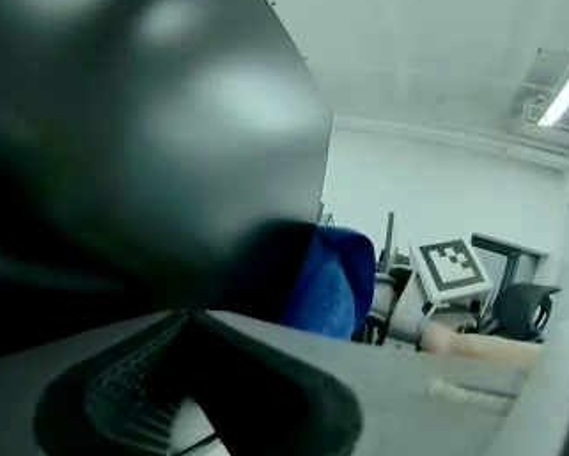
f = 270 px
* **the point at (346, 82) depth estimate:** 361 cm.
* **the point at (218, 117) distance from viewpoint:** 13 cm.
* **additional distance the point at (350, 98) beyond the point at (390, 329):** 373 cm.
